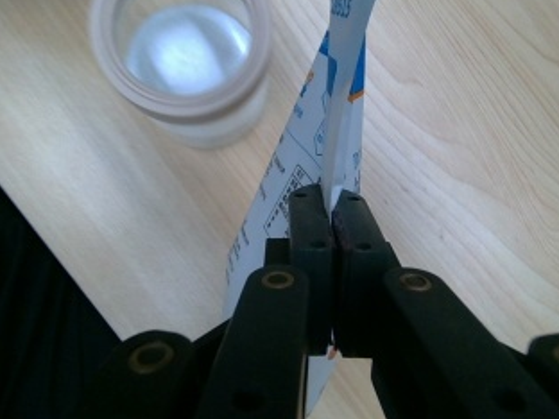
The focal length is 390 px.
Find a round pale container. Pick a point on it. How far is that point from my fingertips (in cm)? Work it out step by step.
Where the fingertips would meet: pixel (322, 228), depth: about 11.2 cm
Round pale container: pixel (181, 40), depth: about 20.6 cm
Ahead = object depth - fingertip depth = 20.6 - 11.2 = 9.4 cm
Right of the fingertips: about -6.7 cm
Down from the fingertips: about -9.4 cm
Straight-line distance = sqrt(ahead^2 + right^2 + down^2) = sqrt(9.4^2 + (-6.7)^2 + (-9.4)^2) = 14.9 cm
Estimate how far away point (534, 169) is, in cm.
28.1
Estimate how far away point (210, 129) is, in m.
0.23
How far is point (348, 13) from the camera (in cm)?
9.0
